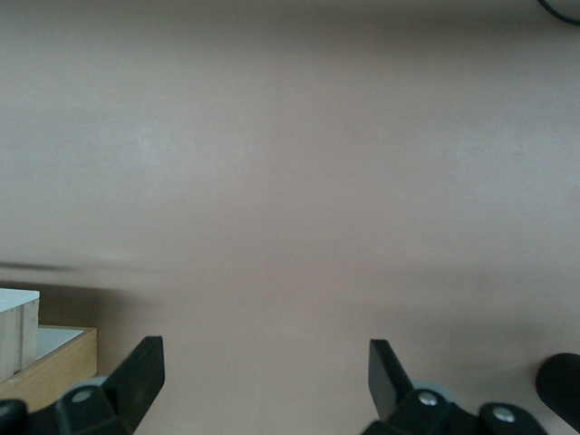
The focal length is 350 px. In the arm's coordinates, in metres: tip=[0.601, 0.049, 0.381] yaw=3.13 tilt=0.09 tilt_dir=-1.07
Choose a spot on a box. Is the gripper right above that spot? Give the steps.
Box: at (19, 304)
Where the gripper would land: (293, 246)
Gap right in the picture ≈ -0.325 m
Gap up in the picture ≈ -0.047 m
Picture right, in the arm's axes = (cos(yaw), sin(yaw)) = (cos(3.13), sin(3.13)) = (-1.000, 0.012)
Picture up, in the arm's axes = (-sin(yaw), cos(yaw)) = (-0.012, -1.000)
Move = gap right · picture right + gap up · picture up = -0.325 · (-1.000, 0.012) + (-0.047) · (-0.012, -1.000) = (0.326, 0.043) m
New position = tip + move = (0.601, 0.049) + (0.326, 0.043) = (0.927, 0.092) m
Distance to move = √(0.326² + 0.043²) = 0.329 m
Lined up (within 0.02 m)? 0.329 ≥ 0.02, so no
